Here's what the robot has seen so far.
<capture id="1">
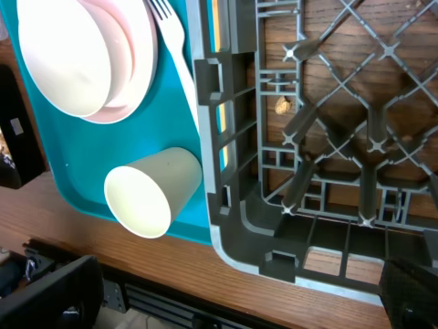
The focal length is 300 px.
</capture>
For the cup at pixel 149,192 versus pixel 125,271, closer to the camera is the cup at pixel 149,192.
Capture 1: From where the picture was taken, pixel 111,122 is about 34.8 cm away.
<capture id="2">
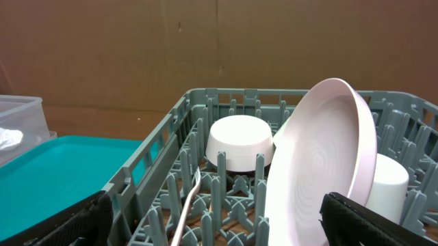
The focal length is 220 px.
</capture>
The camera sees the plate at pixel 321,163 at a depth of 24.2 cm.
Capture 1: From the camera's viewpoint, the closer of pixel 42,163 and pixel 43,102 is pixel 43,102.
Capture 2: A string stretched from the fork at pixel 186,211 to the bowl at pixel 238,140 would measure 12.2 cm.
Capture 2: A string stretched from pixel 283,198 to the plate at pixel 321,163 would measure 7.6 cm.
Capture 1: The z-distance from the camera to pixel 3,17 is 38.6 cm.
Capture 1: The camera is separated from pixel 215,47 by 20.5 cm.
